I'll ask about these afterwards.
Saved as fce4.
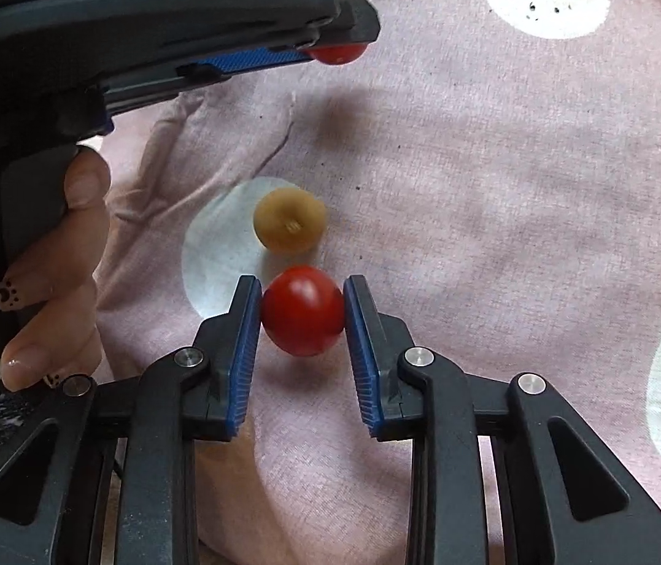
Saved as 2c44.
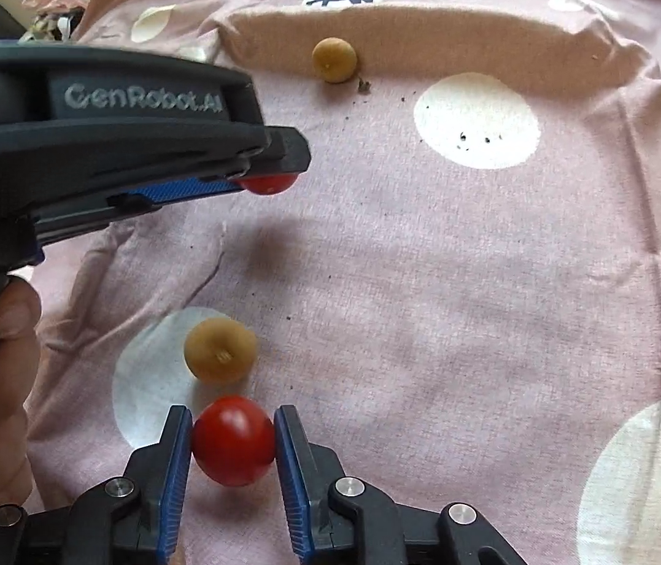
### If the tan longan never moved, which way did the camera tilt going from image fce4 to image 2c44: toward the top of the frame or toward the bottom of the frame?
Toward the top of the frame.

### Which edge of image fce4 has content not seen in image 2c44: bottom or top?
Bottom.

